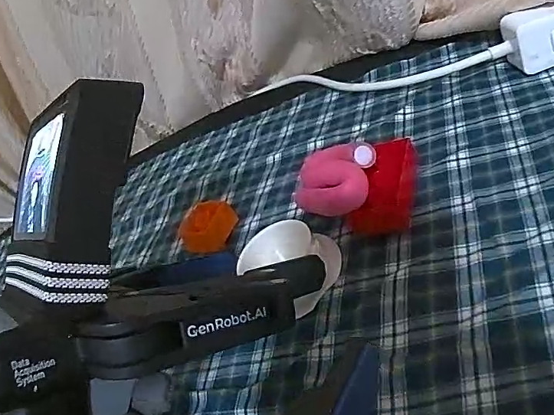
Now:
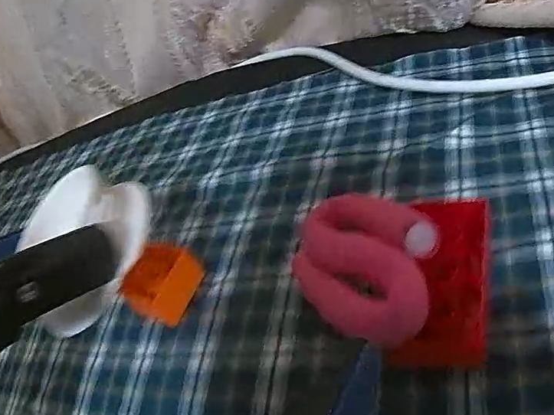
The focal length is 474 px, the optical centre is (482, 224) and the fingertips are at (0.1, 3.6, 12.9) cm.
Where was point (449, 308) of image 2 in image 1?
[382, 190]
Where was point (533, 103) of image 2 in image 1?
[456, 85]
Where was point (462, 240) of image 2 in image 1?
[393, 156]
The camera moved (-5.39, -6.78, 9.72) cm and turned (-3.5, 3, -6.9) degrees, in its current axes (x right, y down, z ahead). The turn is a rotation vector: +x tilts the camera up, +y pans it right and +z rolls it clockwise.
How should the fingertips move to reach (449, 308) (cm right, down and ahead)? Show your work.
Same point in image 1: (382, 190)
Lens distortion: small
Corrected for the turn = (382, 190) rotated by (3.5, -3, 6.9) degrees = (362, 147)
Disparity in y = 147 - 308 = -161 px
Pixels from centre = 147 - 224 = -77 px
Depth = (focal length * move down - pixels from centre * move ahead) / disparity = (474 * (-6.78) - (-77) * 9.72) / (-161) = (-3213.72 - (-748.44)) / (-161) = -2465.28 / (-161) = 15.3 cm
Right of the camera = (x - centre x) * depth / focal length = (449 - 482) * 15.3 / 474 = -1.1 cm
Down from the camera = (y - centre y) * depth / focal length = (308 - 224) * 15.3 / 474 = 2.7 cm
From the fingertips = (right, down, depth) - fingertips = (-1.1, 2.7, 15.3) - (0.1, 3.6, 12.9) = (-1.2, -0.9, 2.4) cm
Between the fingers? no
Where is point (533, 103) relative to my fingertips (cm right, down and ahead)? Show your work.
Same point in image 1: (456, 85)
Lens distortion: small
Corrected for the turn = (456, 85) rotated by (3.5, -3, 6.9) degrees = (449, 49)
Disparity in x = 449 - 533 = -84 px
Pixels from centre = 449 - 482 = -33 px
Depth = (focal length * move right - pixels from centre * move ahead) / disparity = (474 * (-5.39) - (-33) * 9.72) / (-84) = (-2554.86 - (-320.76)) / (-84) = -2234.1 / (-84) = 26.6 cm
Right of the camera = (x - centre x) * depth / focal length = (533 - 482) * 26.6 / 474 = 2.9 cm
Down from the camera = (y - centre y) * depth / focal length = (103 - 224) * 26.6 / 474 = -6.8 cm
From the fingertips = (right, down, depth) - fingertips = (2.9, -6.8, 26.6) - (0.1, 3.6, 12.9) = (2.8, -10.4, 13.7) cm
Between the fingers? no
